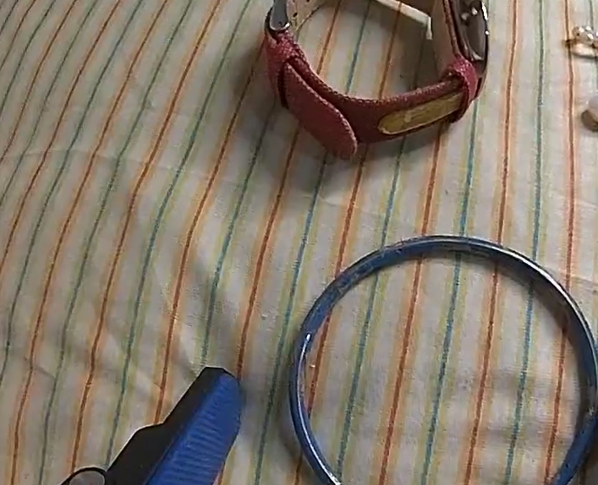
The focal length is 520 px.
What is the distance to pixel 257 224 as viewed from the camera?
5.00 inches

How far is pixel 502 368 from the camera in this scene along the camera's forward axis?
10.8 cm

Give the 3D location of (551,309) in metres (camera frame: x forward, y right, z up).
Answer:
(0.111, 0.059, -0.016)

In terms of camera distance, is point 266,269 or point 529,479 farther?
point 266,269

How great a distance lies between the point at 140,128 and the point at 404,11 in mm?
85

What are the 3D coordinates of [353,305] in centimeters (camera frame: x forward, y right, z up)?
(11.8, 1.2, -1.4)

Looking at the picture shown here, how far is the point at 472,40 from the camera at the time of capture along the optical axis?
4.58 inches

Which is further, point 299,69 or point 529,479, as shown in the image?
point 299,69

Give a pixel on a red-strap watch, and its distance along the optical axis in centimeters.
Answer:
(379, 77), 13.9 centimeters

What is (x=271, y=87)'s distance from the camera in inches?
5.14

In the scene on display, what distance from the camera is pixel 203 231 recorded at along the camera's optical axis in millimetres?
127

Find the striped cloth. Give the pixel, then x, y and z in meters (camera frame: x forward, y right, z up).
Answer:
[35,211], at (0.135, -0.076, 0.008)

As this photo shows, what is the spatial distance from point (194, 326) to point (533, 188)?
90mm

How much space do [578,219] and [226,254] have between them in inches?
3.48

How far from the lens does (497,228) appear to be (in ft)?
0.393

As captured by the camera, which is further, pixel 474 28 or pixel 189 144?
pixel 189 144

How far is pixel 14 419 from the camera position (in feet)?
0.382

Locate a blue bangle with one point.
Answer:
[446, 381]

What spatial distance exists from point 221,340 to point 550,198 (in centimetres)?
8.8

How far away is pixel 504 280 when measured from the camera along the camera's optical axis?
115 mm
